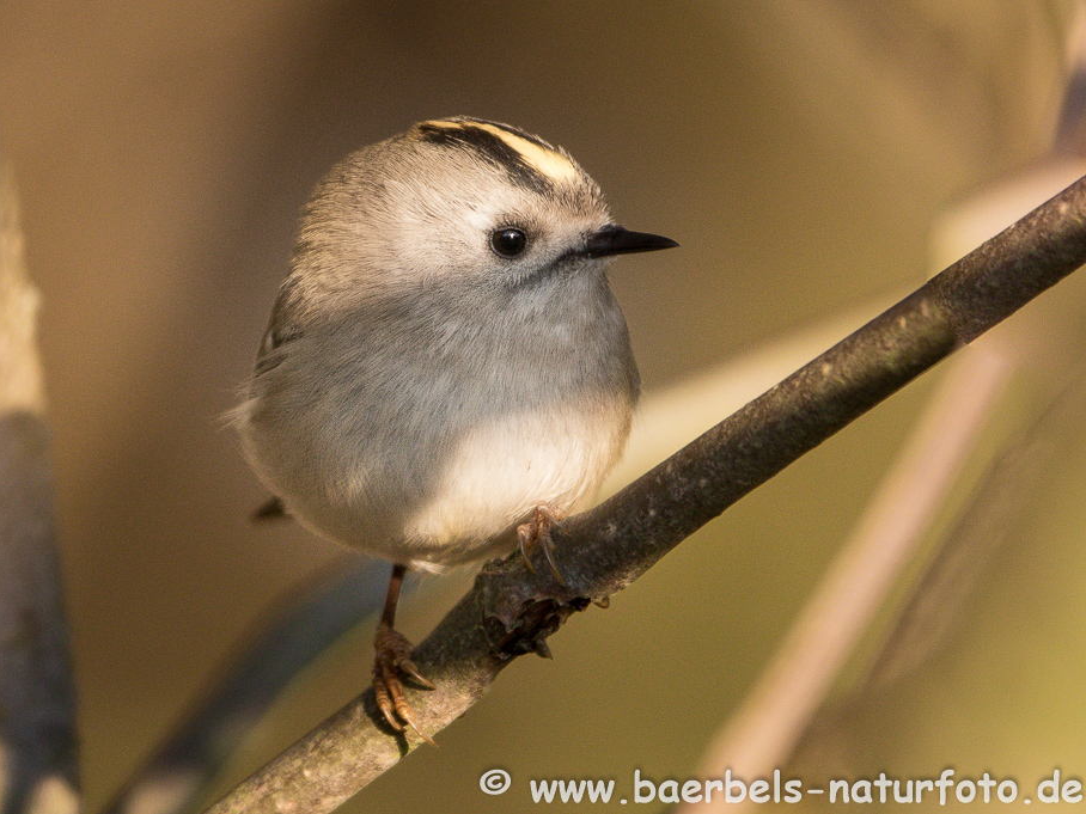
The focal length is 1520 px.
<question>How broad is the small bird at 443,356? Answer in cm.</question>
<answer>3.7</answer>
